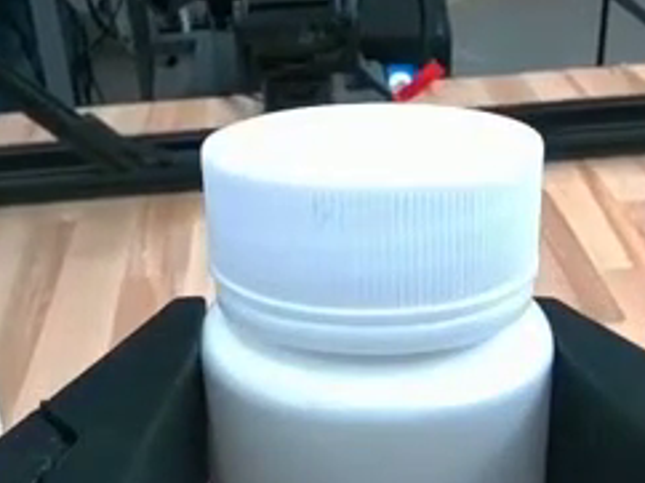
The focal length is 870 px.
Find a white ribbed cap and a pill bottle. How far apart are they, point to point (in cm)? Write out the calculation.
White ribbed cap: pixel (374, 198), depth ≈ 7.5 cm
Pill bottle: pixel (379, 348), depth ≈ 7.8 cm
Difference in the image plane ≈ 1.3 cm
Depth difference = 7.8 - 7.5 = 0.3 cm
Total distance = sqrt(difference in the image plane^2 + depth difference^2) = sqrt(1.3^2 + 0.3^2) = 1.3 cm
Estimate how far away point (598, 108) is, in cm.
72.4
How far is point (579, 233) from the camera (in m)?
0.59
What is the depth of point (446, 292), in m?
0.08
